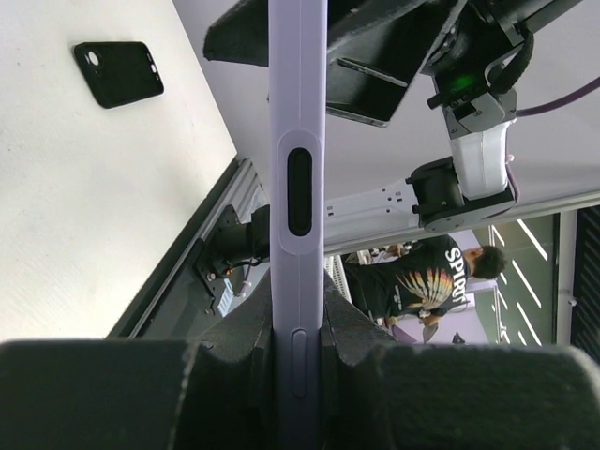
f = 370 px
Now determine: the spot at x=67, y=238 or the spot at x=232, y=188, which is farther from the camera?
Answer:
the spot at x=232, y=188
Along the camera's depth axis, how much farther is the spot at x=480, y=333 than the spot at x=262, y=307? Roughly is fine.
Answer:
around 3603 millimeters
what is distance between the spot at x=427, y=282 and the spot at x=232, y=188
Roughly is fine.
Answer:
around 1553 millimeters
